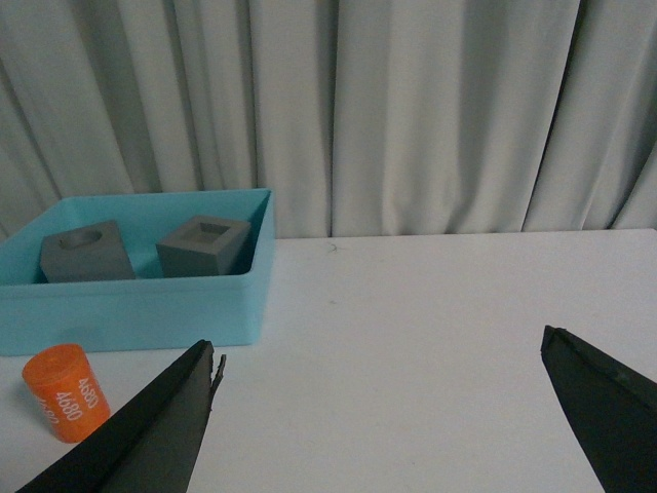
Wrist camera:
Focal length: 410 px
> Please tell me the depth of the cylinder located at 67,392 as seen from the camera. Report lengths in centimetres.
34.1
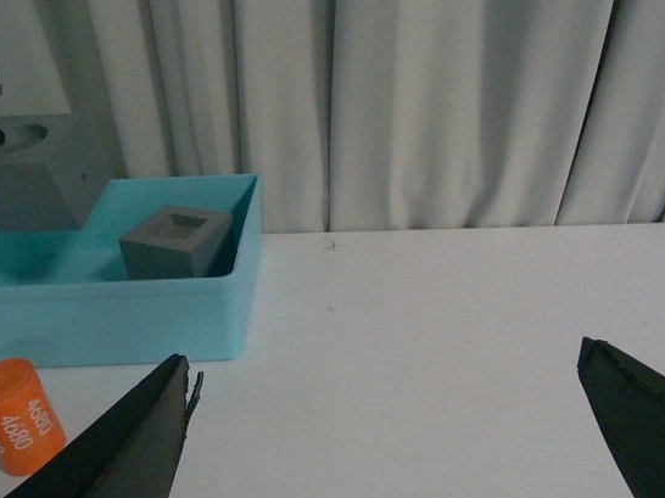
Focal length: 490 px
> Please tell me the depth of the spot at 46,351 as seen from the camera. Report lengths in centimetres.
45.0
